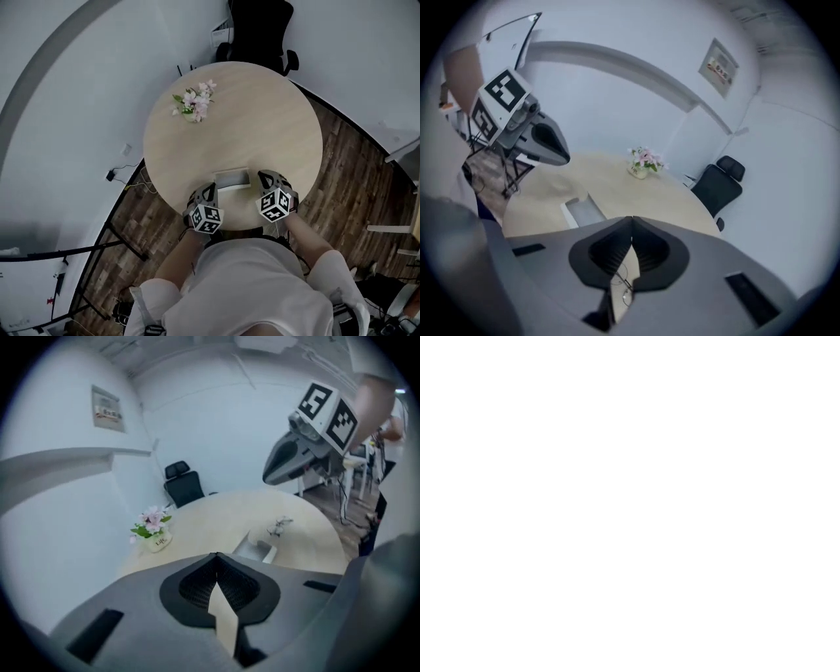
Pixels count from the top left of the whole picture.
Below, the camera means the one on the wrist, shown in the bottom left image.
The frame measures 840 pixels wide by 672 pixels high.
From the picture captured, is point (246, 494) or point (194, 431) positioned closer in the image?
point (246, 494)

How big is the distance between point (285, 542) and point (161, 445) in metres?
1.66

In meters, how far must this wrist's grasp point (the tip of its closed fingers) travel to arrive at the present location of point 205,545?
0.26

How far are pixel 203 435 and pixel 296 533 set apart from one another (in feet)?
4.86

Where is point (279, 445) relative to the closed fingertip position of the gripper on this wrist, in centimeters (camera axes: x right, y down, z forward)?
(12.8, -17.2, 5.3)

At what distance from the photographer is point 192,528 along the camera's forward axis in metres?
0.48

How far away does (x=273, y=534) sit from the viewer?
0.29 meters

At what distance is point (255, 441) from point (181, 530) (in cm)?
154.5

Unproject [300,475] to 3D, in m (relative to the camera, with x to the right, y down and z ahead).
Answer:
(0.146, -0.048, 0.130)

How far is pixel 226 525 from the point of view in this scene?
420 millimetres

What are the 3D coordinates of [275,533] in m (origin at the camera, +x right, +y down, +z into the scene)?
(0.207, 0.097, 0.290)

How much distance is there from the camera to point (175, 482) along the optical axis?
4.263 feet

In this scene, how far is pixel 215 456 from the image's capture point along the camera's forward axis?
1328 millimetres

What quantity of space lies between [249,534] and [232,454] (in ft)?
4.28

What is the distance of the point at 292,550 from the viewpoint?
21.2cm

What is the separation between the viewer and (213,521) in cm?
47.4

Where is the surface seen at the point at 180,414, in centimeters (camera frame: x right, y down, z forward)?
(-45.8, -127.3, 108.4)

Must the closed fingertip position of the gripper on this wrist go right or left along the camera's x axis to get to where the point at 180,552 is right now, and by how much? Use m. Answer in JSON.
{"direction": "left", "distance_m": 0.133}

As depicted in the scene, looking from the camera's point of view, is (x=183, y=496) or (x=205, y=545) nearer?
(x=205, y=545)

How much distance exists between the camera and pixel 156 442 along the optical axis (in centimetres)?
118.3

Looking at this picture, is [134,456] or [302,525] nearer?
[302,525]

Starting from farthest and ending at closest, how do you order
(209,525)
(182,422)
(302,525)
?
1. (182,422)
2. (209,525)
3. (302,525)

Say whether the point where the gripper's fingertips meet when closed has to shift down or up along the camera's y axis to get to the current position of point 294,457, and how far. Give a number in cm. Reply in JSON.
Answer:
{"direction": "up", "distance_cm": 13.2}

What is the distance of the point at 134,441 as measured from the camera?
856 millimetres

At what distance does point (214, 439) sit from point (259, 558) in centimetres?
146.2

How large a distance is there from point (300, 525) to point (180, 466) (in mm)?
1364

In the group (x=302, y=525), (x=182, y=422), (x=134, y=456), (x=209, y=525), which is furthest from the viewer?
(x=182, y=422)
